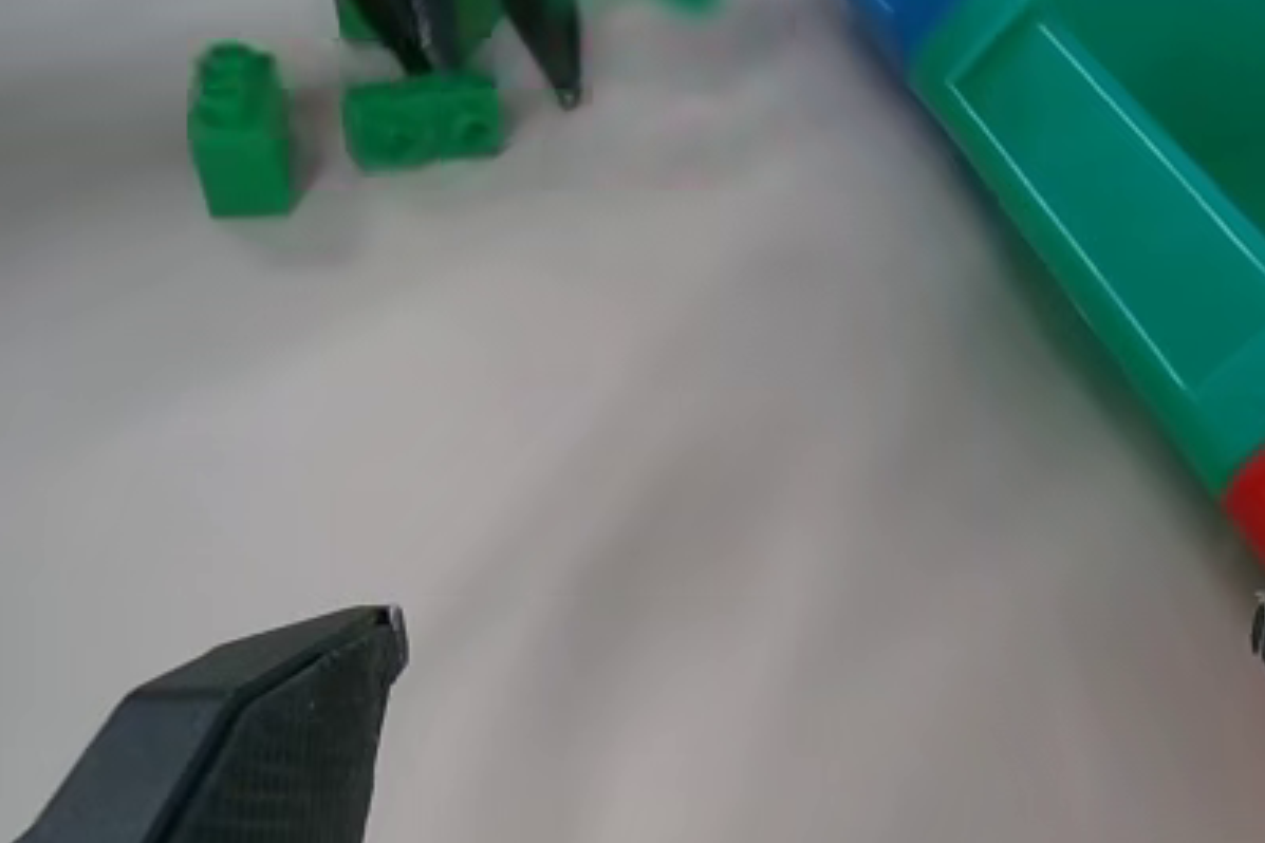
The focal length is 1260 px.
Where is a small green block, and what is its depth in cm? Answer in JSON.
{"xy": [242, 134], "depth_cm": 23.3}
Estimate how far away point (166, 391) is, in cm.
21.7
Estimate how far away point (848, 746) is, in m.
0.179
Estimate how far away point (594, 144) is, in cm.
27.6
